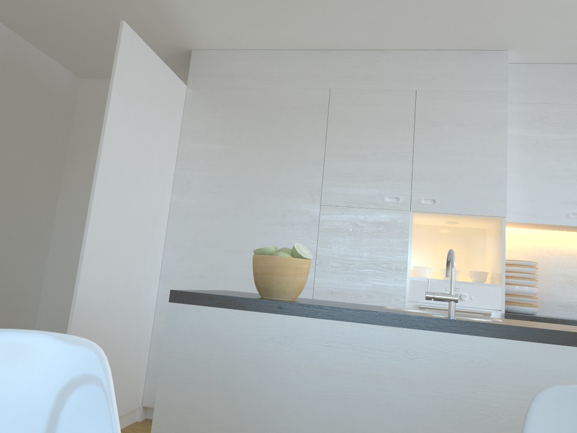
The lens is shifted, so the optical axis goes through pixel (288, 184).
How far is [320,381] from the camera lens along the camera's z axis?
1.49 meters

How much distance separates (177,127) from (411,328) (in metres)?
2.65

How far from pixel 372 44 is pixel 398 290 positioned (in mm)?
1701

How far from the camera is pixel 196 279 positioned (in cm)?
348

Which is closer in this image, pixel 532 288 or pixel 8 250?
pixel 532 288

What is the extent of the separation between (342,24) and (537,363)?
247 centimetres

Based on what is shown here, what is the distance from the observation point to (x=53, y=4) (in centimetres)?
338

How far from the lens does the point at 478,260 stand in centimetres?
372

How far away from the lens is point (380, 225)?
3.33 meters

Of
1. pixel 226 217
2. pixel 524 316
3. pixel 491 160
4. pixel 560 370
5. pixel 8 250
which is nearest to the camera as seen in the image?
pixel 560 370

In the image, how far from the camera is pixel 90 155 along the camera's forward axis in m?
4.53

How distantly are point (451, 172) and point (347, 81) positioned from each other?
0.97 m

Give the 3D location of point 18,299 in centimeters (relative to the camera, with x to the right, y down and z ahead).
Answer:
(-221, 94, 407)

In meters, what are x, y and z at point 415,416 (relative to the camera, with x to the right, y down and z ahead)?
(0.36, 0.66, 1.42)

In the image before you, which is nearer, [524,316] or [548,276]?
[524,316]

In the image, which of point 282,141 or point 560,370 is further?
point 282,141

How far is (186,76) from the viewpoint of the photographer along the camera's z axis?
442 cm

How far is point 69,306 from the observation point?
4.27 metres

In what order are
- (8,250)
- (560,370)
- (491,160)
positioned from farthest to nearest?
(8,250)
(491,160)
(560,370)

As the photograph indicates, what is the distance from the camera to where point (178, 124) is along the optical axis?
12.1 ft

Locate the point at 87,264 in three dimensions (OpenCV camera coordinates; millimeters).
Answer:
(-1075, 422, 2660)

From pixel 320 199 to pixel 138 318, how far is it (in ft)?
4.72

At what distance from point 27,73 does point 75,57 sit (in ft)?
1.34
